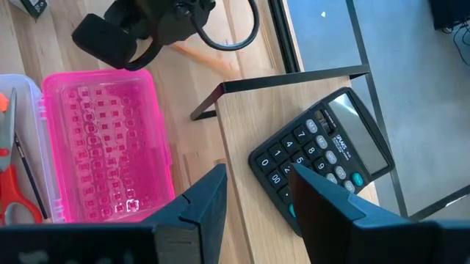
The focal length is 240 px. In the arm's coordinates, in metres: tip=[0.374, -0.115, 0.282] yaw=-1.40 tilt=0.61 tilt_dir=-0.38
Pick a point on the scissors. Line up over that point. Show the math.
Scissors: at (12, 198)
Spot straight below the gripper: (183, 170)
Error right in the image ≈ -0.205 m
Error up in the image ≈ -0.035 m
Image right, in the arm's axes = (cos(yaw), sin(yaw)) = (cos(-1.40), sin(-1.40)) = (0.170, -0.985)
Image up, in the arm's axes = (-sin(yaw), cos(yaw)) = (0.985, 0.170)
Move = error right × image right + error up × image up = -0.205 × (0.170, -0.985) + (-0.035) × (0.985, 0.170) = (-0.069, 0.196) m
Goal = tip + move = (0.374, -0.115) + (-0.069, 0.196) = (0.305, 0.081) m
Distance to move = √((-0.069)² + 0.196²) = 0.208 m
Already lined up (within 0.02 m)? 0.208 ≥ 0.02, so no
